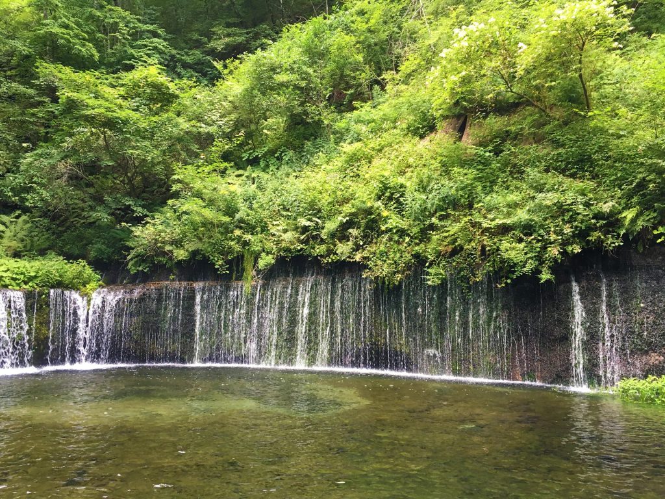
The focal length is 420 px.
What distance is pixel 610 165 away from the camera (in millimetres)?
9633

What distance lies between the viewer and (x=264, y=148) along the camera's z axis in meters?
19.6

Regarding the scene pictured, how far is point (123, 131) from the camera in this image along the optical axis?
1630 centimetres

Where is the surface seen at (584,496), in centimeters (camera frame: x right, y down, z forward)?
(225, 220, 378)

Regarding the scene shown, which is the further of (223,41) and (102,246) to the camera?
(223,41)

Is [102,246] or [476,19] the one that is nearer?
[476,19]

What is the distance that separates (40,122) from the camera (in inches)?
745

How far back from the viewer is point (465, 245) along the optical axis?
1017 centimetres

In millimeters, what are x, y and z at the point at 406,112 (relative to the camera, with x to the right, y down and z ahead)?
(2809, -5210, 16156)

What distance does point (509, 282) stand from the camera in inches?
388

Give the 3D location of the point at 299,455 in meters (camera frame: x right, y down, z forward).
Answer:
(-0.39, 2.38, 4.89)

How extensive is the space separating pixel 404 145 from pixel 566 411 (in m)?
9.97

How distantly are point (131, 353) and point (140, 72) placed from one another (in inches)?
466

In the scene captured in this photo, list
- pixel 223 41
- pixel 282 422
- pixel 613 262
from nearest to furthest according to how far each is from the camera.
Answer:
pixel 282 422 < pixel 613 262 < pixel 223 41

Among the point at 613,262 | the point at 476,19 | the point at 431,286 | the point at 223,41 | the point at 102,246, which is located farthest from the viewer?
the point at 223,41

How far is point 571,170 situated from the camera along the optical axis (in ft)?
34.0

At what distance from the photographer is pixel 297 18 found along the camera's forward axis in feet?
96.7

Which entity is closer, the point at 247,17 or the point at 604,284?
the point at 604,284

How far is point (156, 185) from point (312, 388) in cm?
1376

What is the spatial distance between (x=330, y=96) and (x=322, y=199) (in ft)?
33.8

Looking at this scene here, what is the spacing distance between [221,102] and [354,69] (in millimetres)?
6552

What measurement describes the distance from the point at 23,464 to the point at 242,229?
34.4 feet

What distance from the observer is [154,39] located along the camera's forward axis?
24578 millimetres
